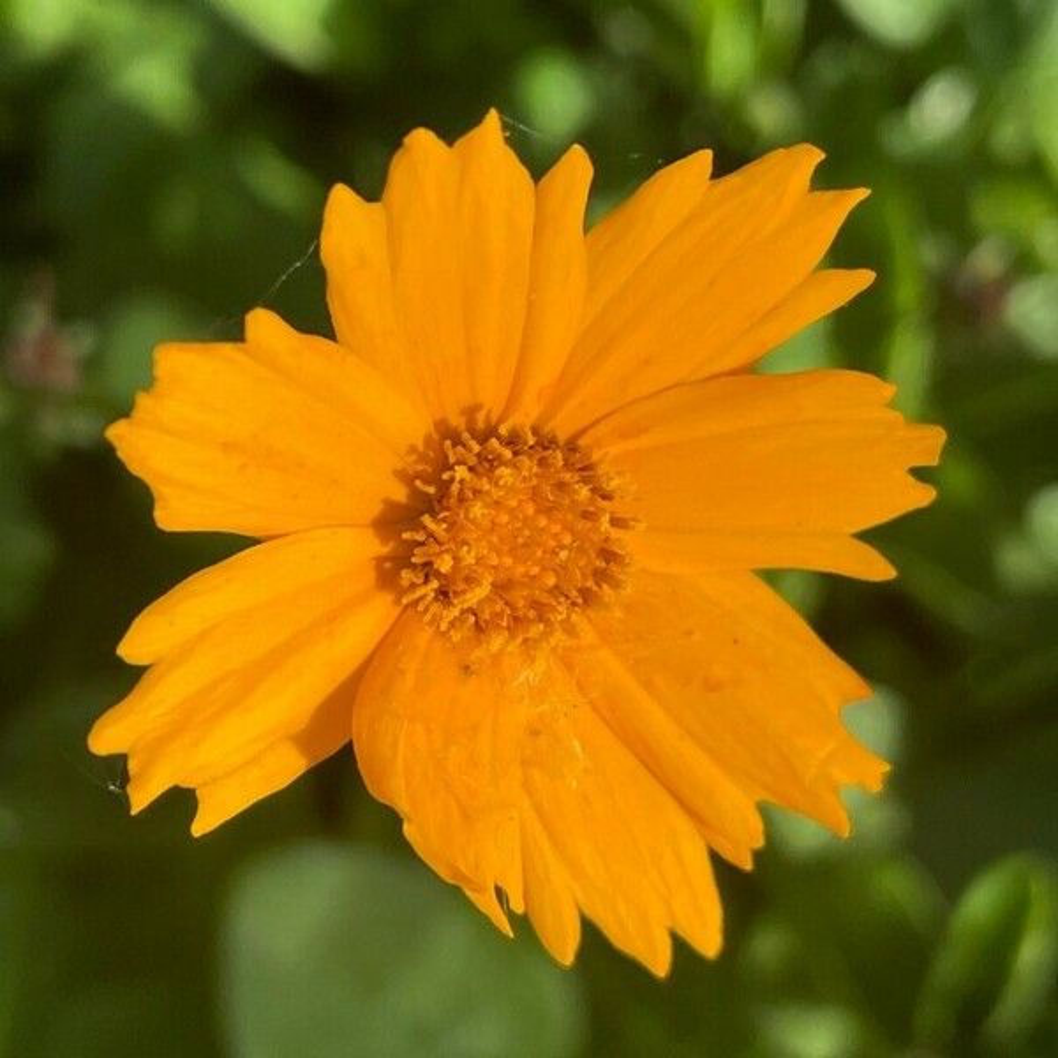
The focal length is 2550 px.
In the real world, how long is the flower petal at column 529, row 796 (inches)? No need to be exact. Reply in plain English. I'd put the flower petal at column 529, row 796 at 1 in.
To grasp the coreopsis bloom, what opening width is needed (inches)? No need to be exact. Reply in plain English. Looks like 2 in.
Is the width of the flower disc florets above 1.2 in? nope
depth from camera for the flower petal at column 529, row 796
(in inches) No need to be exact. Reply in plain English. I'd estimate 6 in.
